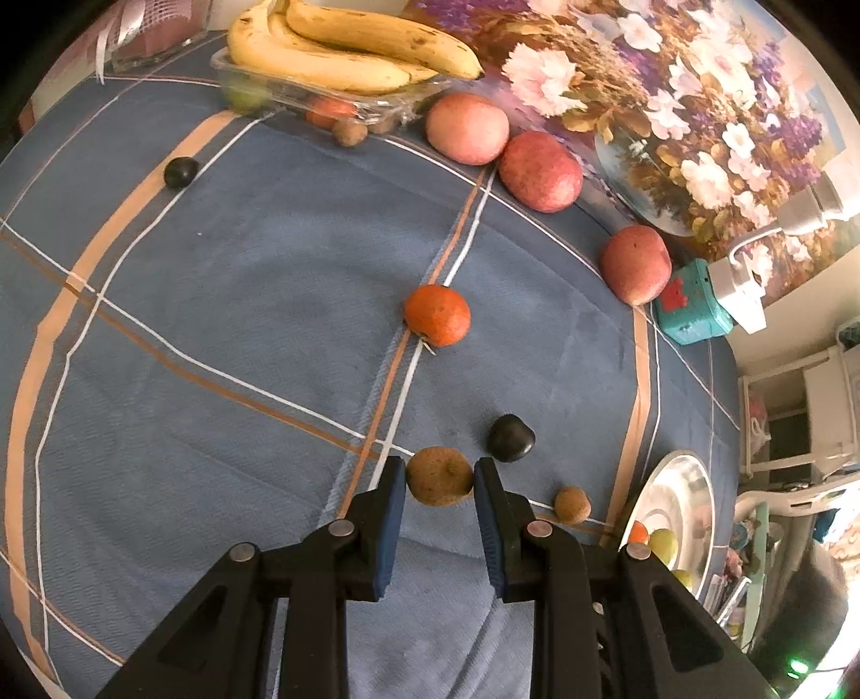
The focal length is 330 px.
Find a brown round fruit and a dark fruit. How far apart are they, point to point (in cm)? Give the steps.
Brown round fruit: at (440, 474), depth ≈ 12.1 cm
Dark fruit: at (511, 437), depth ≈ 18.7 cm
Gap across the image ≈ 4.3 cm
Depth gap = 18.7 − 12.1 = 6.6 cm
Distance = √(gap across the image² + depth gap²) = √(4.3² + 6.6²) = 7.9 cm
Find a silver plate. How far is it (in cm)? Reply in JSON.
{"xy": [676, 498], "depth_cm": 28.0}
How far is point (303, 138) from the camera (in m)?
0.192
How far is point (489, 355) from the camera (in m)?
0.213
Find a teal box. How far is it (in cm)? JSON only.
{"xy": [691, 316], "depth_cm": 28.9}
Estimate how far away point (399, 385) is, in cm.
18.5
